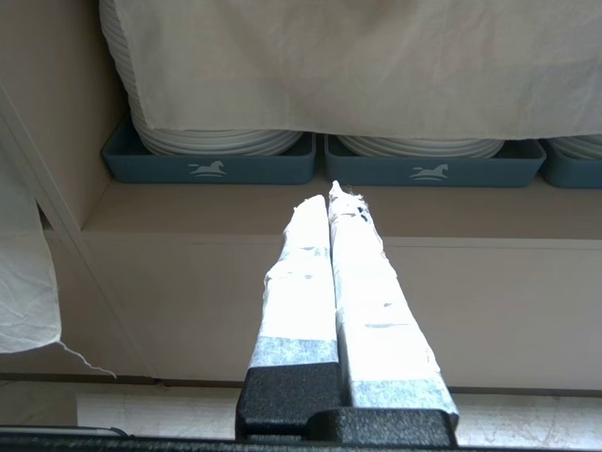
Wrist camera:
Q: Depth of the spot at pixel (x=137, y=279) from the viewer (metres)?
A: About 0.462 m.
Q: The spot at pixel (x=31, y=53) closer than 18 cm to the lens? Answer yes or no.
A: No
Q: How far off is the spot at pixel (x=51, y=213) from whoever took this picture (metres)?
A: Roughly 0.407 m from the viewpoint.
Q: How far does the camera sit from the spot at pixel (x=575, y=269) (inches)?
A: Roughly 17.1 in.
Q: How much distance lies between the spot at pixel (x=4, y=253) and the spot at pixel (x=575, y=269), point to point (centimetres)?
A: About 60.7 cm.
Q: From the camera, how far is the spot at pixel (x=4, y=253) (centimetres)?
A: Roughly 40.9 cm.
